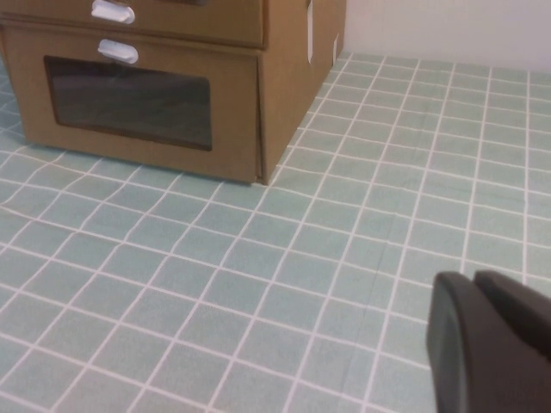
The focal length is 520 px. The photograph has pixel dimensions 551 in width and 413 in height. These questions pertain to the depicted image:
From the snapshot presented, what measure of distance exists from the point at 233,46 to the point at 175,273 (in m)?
0.199

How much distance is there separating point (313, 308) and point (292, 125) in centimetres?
25.0

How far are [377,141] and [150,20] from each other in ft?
0.918

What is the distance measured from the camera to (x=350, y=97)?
67.3 cm

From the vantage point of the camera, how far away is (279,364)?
37.0cm

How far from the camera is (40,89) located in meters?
0.540

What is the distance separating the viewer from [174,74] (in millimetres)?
481

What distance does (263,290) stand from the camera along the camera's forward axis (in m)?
0.423

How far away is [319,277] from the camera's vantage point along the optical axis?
17.06 inches

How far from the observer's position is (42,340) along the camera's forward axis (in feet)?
1.276

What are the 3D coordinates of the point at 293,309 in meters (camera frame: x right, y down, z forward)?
(0.020, 0.072, 0.408)

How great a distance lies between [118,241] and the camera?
47.0cm

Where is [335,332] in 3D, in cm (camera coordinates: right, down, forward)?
(5.1, 8.6, 39.0)

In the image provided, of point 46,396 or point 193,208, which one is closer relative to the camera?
point 46,396

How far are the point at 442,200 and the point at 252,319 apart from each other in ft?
0.765

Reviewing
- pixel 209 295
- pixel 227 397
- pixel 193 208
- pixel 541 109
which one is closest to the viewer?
pixel 227 397

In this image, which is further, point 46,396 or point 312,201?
point 312,201

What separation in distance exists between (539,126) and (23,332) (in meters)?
0.579

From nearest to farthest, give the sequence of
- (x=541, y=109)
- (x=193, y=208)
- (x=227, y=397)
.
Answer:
(x=227, y=397) < (x=193, y=208) < (x=541, y=109)

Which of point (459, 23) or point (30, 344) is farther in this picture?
point (459, 23)

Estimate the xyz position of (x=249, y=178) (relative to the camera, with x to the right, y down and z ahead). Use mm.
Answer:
(-19, -40, 521)

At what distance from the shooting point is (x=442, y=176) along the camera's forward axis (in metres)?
0.539

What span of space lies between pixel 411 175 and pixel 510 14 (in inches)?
12.38
